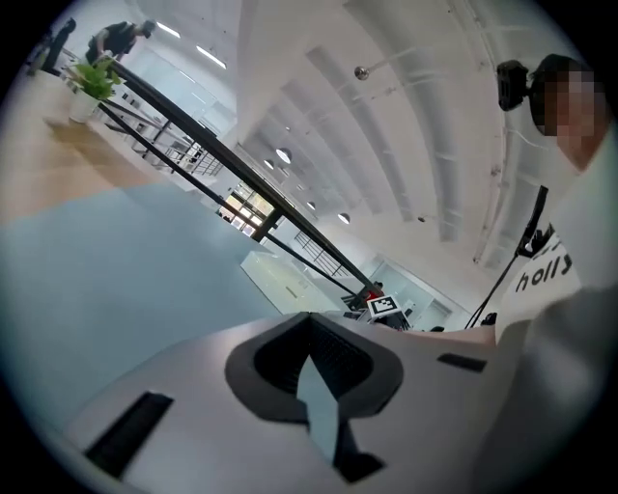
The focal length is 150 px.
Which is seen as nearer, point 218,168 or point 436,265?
point 436,265

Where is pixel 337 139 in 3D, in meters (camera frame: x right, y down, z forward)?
(0.757, -2.899, 3.460)

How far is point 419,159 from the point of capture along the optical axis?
89.50 inches

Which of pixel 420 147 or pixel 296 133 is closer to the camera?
pixel 420 147

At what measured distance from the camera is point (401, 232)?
178.02 inches

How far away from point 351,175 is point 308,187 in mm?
2694

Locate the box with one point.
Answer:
[280,278]

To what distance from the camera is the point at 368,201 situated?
5.173 meters

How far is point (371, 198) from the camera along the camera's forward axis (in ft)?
16.178

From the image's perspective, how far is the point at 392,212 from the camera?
15.714 feet

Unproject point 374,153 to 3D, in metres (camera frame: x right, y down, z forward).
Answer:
(1.596, -2.258, 3.104)

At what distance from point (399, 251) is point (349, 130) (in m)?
3.882

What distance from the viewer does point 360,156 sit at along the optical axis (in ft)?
11.688

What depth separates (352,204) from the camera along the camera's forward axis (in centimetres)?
591.4

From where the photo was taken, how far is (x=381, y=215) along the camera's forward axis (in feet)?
17.347

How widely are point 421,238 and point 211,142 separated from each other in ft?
17.352

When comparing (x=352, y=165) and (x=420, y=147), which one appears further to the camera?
(x=352, y=165)

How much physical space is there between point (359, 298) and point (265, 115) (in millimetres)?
5619
